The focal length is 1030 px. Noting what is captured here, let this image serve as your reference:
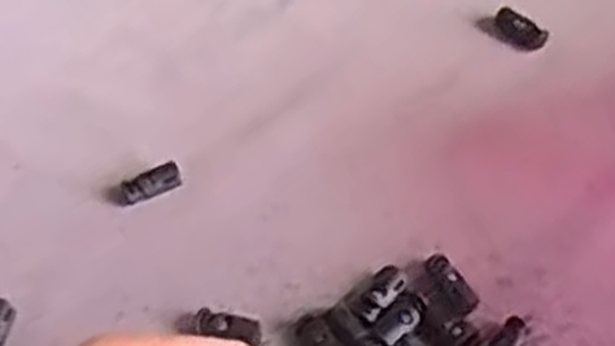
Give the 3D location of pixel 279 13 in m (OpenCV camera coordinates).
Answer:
(-0.015, -0.085, 0.552)

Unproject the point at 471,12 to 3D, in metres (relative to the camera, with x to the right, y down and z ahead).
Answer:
(0.086, -0.084, 0.544)

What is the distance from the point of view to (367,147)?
0.484 metres

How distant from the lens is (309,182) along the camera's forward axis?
47.0 centimetres

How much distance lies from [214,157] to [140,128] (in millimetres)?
40

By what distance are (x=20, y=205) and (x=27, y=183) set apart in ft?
0.042

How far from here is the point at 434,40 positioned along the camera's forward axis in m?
0.534

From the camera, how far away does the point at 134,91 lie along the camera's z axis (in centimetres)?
50.9

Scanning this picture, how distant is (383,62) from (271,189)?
0.324 ft

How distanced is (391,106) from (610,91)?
10.7 cm

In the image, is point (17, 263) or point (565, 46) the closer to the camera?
point (17, 263)

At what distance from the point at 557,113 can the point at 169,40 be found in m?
0.199

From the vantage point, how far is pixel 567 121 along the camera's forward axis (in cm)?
49.7

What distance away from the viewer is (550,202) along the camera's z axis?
467mm

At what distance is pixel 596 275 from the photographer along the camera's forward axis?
0.439 metres

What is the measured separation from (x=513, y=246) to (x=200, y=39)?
0.196 m

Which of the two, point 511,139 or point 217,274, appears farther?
point 511,139

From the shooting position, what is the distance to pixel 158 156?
0.482m

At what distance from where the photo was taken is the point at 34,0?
562 mm

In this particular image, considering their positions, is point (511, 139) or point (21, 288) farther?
point (511, 139)

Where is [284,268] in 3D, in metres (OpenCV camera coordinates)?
(-0.010, 0.041, 0.445)
